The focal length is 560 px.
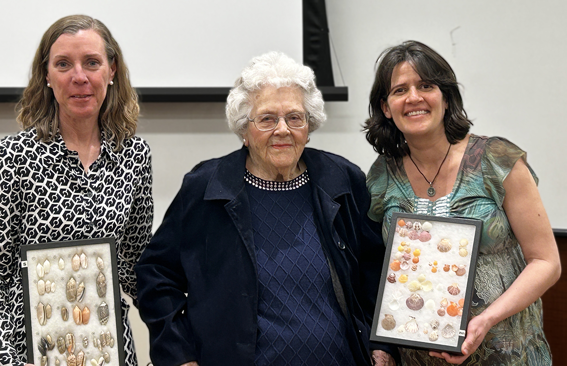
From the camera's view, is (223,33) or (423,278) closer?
(423,278)

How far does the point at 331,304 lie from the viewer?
1865mm

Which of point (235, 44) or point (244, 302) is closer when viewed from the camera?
point (244, 302)

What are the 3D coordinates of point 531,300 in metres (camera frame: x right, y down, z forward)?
(0.78, 0.37, 1.77)

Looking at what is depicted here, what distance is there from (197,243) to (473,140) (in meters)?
1.01

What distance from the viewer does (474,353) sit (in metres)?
1.82

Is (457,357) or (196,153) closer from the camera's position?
(457,357)

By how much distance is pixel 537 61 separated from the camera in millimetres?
3385

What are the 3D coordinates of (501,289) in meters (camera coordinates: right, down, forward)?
(0.69, 0.34, 1.79)

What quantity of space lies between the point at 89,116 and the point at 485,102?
2465 mm

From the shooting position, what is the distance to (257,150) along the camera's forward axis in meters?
1.98

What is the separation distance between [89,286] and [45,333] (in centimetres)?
18

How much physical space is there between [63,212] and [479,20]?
271 centimetres

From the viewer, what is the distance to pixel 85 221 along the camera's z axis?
1824 millimetres

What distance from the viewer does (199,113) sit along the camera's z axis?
3.29 meters

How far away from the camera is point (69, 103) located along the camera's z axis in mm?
1838

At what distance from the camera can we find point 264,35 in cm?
318

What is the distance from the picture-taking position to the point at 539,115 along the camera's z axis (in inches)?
134

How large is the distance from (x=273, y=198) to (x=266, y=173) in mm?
103

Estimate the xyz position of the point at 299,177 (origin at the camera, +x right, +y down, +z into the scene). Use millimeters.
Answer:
(57, -18, 2039)

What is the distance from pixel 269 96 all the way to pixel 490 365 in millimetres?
1144
